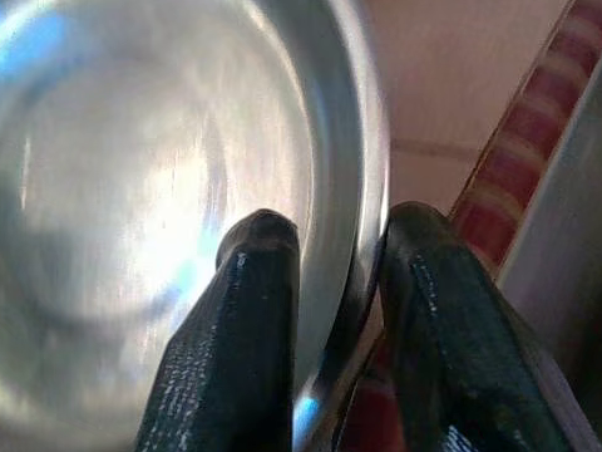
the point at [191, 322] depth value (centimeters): 6.7
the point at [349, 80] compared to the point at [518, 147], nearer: point at [349, 80]
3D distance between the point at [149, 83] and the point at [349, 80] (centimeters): 7.6
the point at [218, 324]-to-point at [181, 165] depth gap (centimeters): 7.4
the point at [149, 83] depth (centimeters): 14.6
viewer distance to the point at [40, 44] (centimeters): 15.8
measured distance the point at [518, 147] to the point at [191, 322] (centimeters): 12.4
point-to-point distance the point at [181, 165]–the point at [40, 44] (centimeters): 6.8
